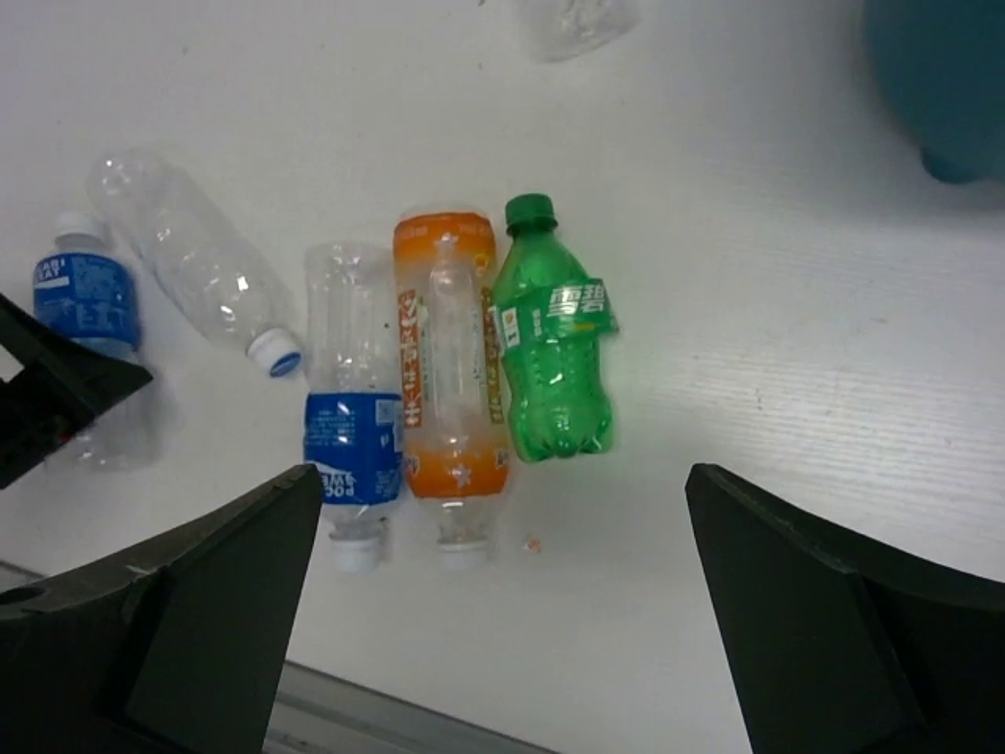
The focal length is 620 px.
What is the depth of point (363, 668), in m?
0.426
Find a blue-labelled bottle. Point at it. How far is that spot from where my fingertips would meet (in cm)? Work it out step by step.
Where the fingertips would meet: pixel (501, 478), depth ~ 14.9 cm
Blue-labelled bottle: pixel (354, 435), depth ~ 38.0 cm
Ahead = object depth - fingertip depth = 38.0 - 14.9 = 23.1 cm
Right of the fingertips ~ -9.4 cm
Down from the fingertips ~ 1.0 cm
Total distance = sqrt(ahead**2 + right**2 + down**2) = sqrt(23.1**2 + (-9.4)**2 + 1.0**2) = 25.0 cm
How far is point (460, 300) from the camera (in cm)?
36.5
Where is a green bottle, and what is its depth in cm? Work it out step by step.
Location: (553, 310)
Opposite edges: (538, 194), (573, 454)
Apparent size = sqrt((573 - 538)**2 + (454 - 194)**2) = 262 px
Real size ~ 15.6 cm
Distance from the camera = focal length * real size / apparent size = 620 * 15.6 / 262 = 36.9 cm
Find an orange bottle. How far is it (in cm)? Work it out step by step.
Location: (445, 247)
Opposite edges: (443, 209), (462, 565)
Apparent size = sqrt((462 - 443)**2 + (565 - 209)**2) = 357 px
Real size ~ 22.1 cm
Distance from the camera = focal length * real size / apparent size = 620 * 22.1 / 357 = 38.4 cm
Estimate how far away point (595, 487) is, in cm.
38.9
